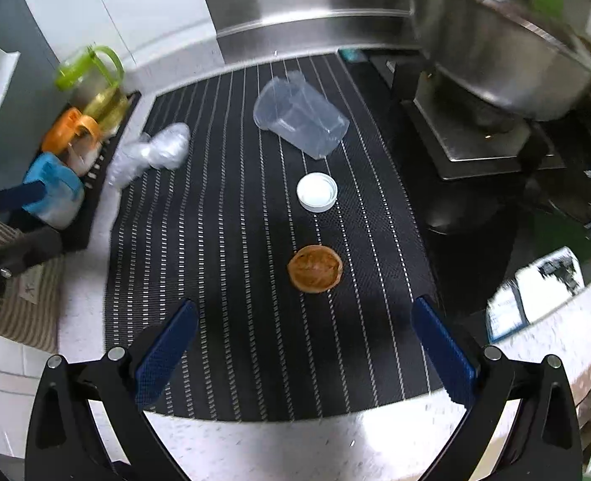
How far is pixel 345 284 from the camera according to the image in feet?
0.615

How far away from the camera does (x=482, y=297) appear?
161 mm

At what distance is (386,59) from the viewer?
28.2 centimetres

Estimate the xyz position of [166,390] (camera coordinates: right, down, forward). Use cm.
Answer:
(-10.9, 12.7, 17.0)

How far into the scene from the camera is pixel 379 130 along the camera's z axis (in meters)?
0.238

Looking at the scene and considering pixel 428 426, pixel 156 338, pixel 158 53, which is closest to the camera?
pixel 156 338

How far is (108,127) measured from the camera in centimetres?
30.7

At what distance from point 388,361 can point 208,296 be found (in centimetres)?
14.6

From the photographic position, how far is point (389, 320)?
6.79 inches

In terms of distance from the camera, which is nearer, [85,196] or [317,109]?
[317,109]

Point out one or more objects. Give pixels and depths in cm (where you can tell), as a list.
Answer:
- tipped clear plastic cup (301, 117)
- black striped mat (236, 274): 20.1 cm
- crumpled clear plastic bag (152, 153)
- steel pot (503, 39)
- stove (478, 140): 20.7 cm
- white bottle cap (316, 191): 20.6 cm

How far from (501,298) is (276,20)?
445mm

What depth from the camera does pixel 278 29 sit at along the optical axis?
0.295 metres

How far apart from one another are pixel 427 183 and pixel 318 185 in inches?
3.92

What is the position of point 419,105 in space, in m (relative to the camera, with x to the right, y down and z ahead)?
(0.138, -0.150, 0.235)

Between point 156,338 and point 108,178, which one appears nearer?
point 156,338

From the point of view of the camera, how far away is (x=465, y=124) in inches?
8.56

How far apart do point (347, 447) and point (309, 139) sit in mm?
247
